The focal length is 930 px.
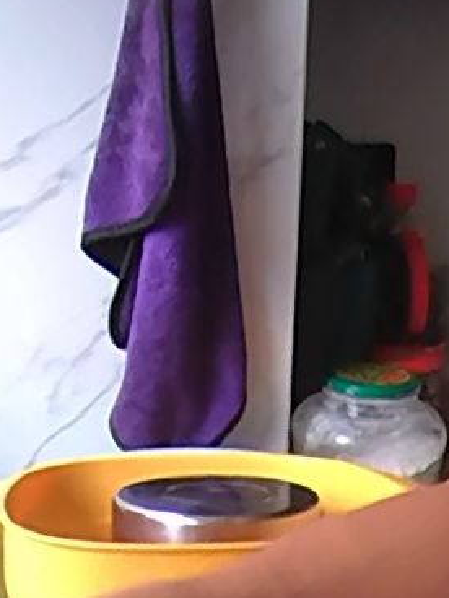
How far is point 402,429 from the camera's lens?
768 millimetres

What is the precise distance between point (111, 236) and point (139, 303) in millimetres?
51

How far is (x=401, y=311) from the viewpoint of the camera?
954 millimetres

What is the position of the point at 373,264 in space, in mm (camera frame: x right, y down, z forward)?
(144, -34, 907)

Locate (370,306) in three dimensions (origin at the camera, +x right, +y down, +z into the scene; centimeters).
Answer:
(14.3, 0.7, 92.1)

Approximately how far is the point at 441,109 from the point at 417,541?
917mm

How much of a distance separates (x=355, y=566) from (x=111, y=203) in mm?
418

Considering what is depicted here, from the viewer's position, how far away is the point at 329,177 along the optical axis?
0.86 meters

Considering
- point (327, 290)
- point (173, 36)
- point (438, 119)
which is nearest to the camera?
point (173, 36)

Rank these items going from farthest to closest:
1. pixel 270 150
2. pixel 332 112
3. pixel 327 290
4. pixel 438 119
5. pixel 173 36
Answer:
pixel 438 119, pixel 332 112, pixel 327 290, pixel 270 150, pixel 173 36

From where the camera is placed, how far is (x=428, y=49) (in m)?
1.11

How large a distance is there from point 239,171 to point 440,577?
44.9cm

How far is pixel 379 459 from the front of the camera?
76.2 cm

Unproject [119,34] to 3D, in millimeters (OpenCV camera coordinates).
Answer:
(-78, -197, 693)

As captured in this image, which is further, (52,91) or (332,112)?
(332,112)

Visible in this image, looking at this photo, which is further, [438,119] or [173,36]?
[438,119]

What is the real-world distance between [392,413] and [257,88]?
0.949 ft

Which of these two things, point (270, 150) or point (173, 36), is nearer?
point (173, 36)

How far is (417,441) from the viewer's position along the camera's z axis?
76.9 centimetres

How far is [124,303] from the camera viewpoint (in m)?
0.67

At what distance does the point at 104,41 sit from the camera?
68.1 cm

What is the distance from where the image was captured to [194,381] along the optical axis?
70.0 centimetres

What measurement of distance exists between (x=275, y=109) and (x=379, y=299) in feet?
0.95
